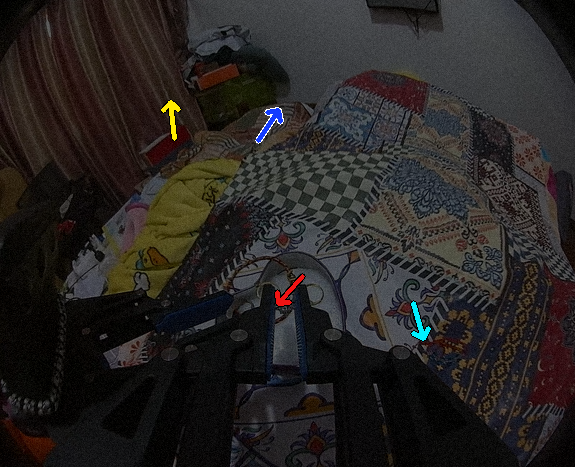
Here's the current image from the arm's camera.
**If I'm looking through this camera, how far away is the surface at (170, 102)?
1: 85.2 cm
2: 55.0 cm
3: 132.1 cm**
3

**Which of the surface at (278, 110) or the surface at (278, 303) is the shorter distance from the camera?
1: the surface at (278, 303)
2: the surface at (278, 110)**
1

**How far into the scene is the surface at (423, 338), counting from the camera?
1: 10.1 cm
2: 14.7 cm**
2

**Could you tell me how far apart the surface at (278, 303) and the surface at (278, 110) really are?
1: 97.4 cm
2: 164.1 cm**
1

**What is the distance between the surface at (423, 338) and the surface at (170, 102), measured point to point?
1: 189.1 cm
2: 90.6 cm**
1

